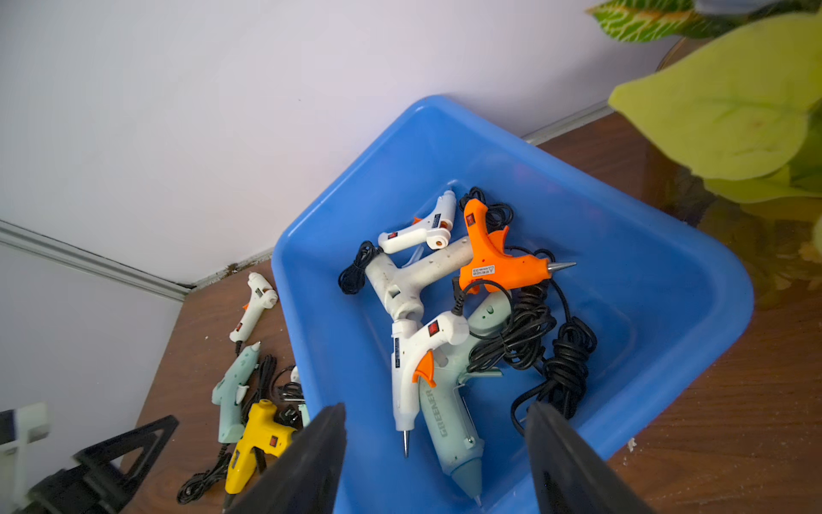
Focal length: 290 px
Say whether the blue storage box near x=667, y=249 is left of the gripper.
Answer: no
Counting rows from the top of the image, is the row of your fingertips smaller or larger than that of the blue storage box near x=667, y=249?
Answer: larger
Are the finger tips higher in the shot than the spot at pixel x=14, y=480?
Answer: yes
